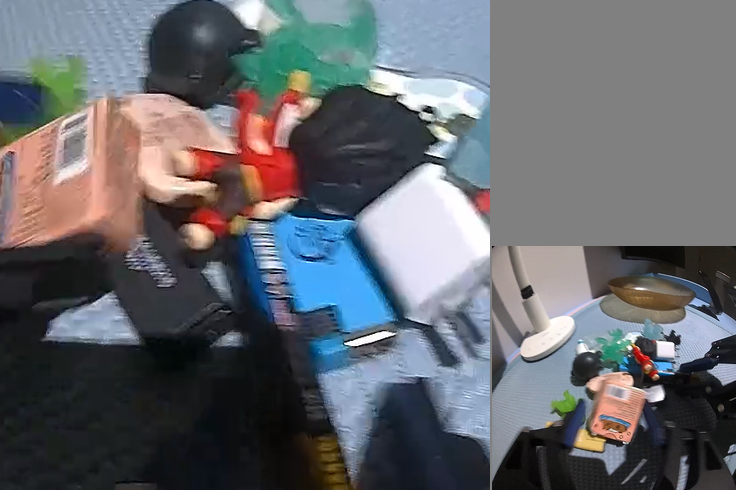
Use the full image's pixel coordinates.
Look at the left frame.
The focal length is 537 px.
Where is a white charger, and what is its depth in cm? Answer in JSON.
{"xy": [432, 249], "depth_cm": 12.0}
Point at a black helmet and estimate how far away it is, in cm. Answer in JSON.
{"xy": [198, 50], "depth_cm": 16.7}
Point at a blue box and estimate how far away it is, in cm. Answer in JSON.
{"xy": [328, 275], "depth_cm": 13.3}
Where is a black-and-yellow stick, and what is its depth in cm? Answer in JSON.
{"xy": [311, 414], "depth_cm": 10.5}
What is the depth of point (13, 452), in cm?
12.4
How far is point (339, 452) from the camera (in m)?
0.10
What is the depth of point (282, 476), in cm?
11.8
